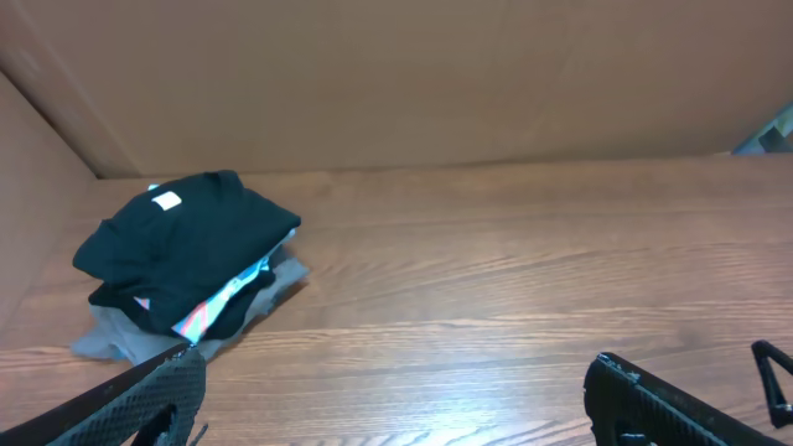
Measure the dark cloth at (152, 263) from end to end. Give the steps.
Actual span ≈ 25.4 cm
Edges: (100, 305), (245, 189)
Span in pixels = √((245 − 100)² + (305 − 189)²) = 186 px
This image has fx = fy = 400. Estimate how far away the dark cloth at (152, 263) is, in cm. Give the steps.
Distance from the camera = focal length × actual span ÷ span in pixels = 400 × 25.4 ÷ 186 = 54.6 cm
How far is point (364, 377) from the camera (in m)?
0.590
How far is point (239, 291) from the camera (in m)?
0.566
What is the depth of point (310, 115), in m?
0.742
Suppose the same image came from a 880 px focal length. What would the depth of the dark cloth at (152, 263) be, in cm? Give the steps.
Distance from the camera = focal length × actual span ÷ span in pixels = 880 × 25.4 ÷ 186 = 120.2 cm
